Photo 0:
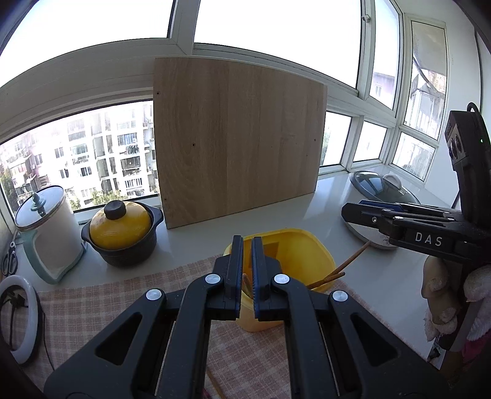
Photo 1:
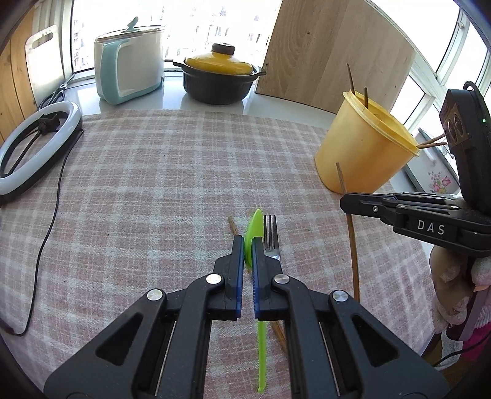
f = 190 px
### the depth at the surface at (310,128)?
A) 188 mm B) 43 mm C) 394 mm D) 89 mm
C

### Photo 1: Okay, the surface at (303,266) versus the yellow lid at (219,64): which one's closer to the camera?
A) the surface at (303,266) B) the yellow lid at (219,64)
A

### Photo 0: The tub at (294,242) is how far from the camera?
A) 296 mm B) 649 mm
A

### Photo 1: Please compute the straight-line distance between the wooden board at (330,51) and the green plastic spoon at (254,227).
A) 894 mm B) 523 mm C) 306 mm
B

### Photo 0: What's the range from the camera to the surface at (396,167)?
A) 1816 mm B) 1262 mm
B

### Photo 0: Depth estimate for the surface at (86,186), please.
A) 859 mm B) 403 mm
B

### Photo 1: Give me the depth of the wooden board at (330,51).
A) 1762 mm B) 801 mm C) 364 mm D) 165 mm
C

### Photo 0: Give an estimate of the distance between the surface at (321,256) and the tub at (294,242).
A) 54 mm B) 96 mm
A

